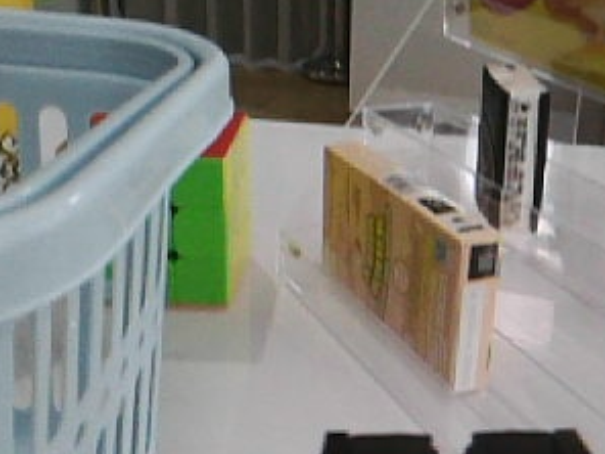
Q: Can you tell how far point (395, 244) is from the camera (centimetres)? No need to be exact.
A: Roughly 53 cm from the viewpoint.
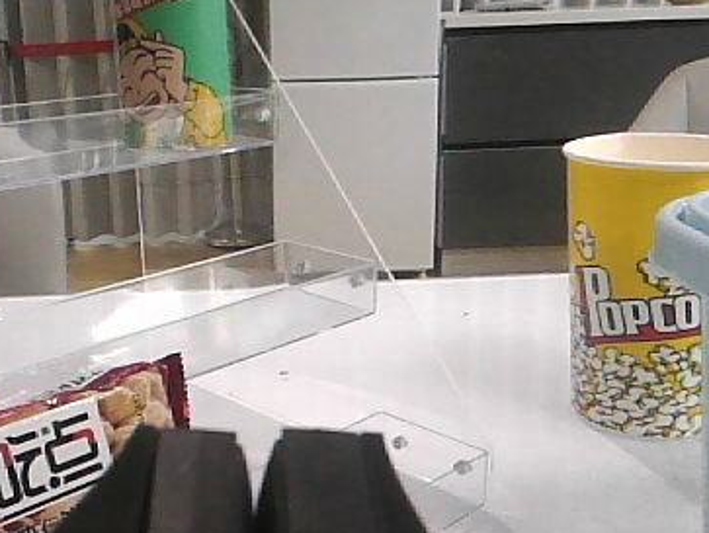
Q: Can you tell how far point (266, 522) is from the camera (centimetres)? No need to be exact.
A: Roughly 10 cm from the viewpoint.
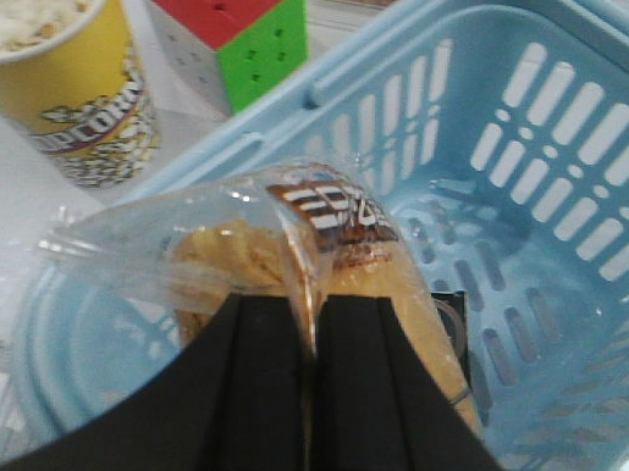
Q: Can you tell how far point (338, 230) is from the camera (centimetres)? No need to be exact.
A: Roughly 15 cm from the viewpoint.
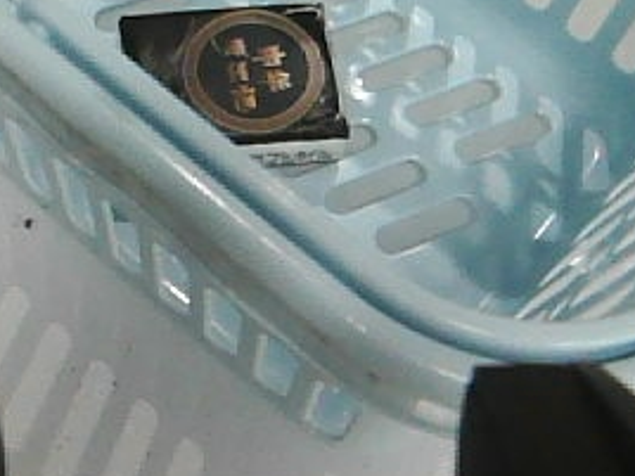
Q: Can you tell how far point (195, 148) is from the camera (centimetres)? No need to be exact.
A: Roughly 21 cm from the viewpoint.
